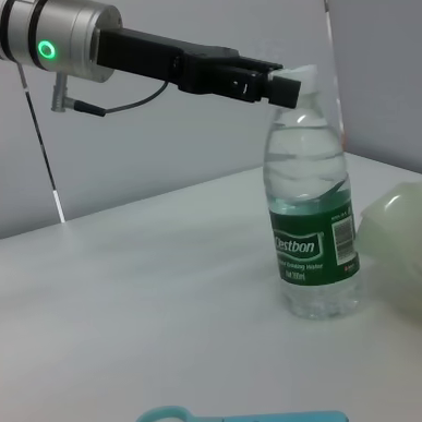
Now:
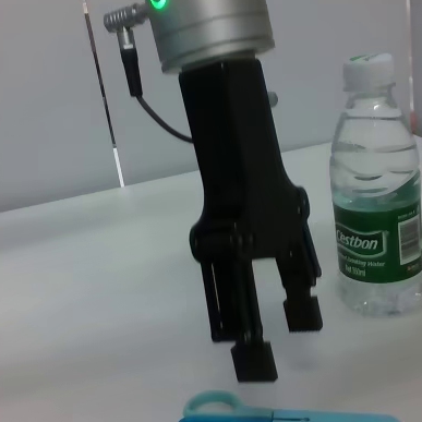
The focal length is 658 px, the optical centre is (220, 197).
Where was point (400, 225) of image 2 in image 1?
[334, 226]
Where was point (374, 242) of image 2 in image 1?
[311, 245]
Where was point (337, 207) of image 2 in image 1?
[274, 214]
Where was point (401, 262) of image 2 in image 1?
[338, 262]
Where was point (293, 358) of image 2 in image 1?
[241, 367]
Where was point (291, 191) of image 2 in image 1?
moved
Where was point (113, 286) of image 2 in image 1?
[57, 316]
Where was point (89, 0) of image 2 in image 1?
hidden
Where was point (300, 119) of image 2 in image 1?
[236, 143]
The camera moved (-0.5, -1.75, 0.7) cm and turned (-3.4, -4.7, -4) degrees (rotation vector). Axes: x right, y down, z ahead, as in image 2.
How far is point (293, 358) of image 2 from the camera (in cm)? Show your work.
Match in image 1: (241, 367)
Lens distortion: small
With the camera's turn undone = (241, 367) rotated by (3.4, 4.7, 4) degrees = (284, 330)
Shift in y = 330 − 358 = -28 px
Pixels from centre = 330 − 197 = 133 px
Depth = (focal length × move down − pixels from centre × move ahead) / shift = (658 × (-1.75) − 133 × 0.7) / (-28) = (-1151.5 − 93.1) / (-28) = -1244.6 / (-28) = 44.4 cm
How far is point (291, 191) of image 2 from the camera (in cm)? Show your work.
Match in image 1: it moved, so can't triangulate
Depth ≈ 34.8 cm
